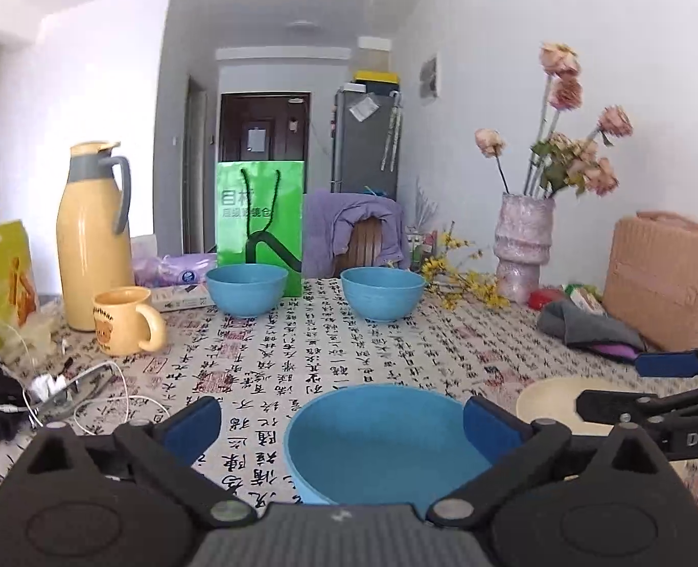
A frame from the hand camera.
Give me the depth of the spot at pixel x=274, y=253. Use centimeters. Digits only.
73.1

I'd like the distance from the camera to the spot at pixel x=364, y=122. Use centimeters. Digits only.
307.5

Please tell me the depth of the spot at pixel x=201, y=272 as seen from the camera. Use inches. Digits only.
29.5

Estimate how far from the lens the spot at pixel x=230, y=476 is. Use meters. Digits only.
0.276

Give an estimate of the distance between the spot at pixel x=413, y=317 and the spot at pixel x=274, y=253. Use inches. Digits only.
11.4

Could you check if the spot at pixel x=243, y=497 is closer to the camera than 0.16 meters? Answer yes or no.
no

